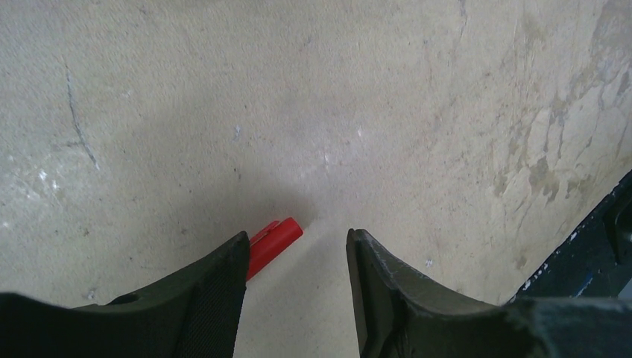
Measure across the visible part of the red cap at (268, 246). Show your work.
Physical size ≈ 1.5 cm
Opposite edges: (257, 233), (277, 256)
Size in the image = √((277 - 257)² + (256 - 233)²) = 30 px
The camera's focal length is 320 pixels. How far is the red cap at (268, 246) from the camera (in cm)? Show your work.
Depth = focal length · physical size / size in the image = 320 · 1.5 / 30 = 16.0 cm
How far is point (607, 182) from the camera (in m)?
0.302
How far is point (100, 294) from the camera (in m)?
0.133
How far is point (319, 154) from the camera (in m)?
0.164
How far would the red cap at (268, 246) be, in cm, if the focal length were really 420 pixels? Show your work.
Depth = focal length · physical size / size in the image = 420 · 1.5 / 30 = 21.0 cm
